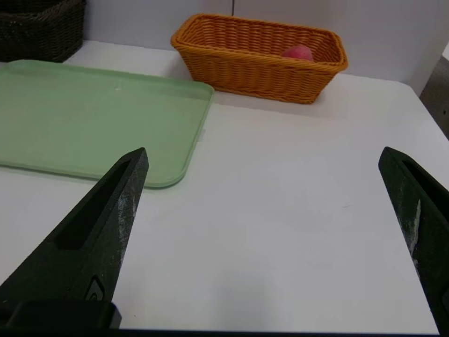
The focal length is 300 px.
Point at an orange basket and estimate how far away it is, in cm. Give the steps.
Location: (270, 80)
Edge pixels: (174, 47), (342, 70)
Apparent span = √((342 - 174)² + (70 - 47)²) = 170 px
True span ≈ 26.7 cm
Depth = focal length · true span / apparent span = 300 · 26.7 / 170 = 47.1 cm
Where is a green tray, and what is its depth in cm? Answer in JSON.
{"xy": [52, 117], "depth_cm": 44.7}
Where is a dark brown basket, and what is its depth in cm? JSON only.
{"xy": [6, 31], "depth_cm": 50.5}
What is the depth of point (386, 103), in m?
0.583
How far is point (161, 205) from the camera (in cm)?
34.3
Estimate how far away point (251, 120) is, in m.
0.494
